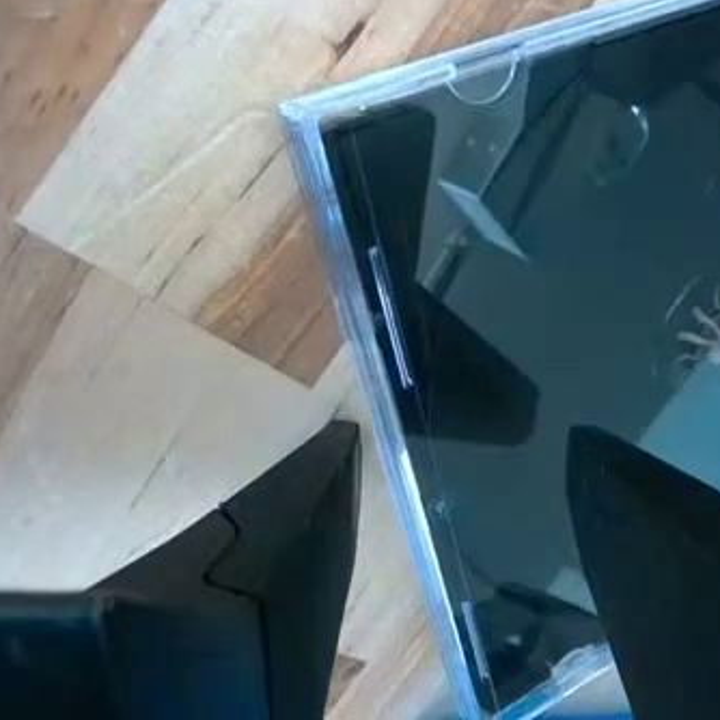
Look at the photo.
Q1. Compute the left/right, up/down and forward/back components of the move to the case @ (658, 201), in the hand frame.
A1. 28 mm to the right, 38 mm up, 13 mm forward

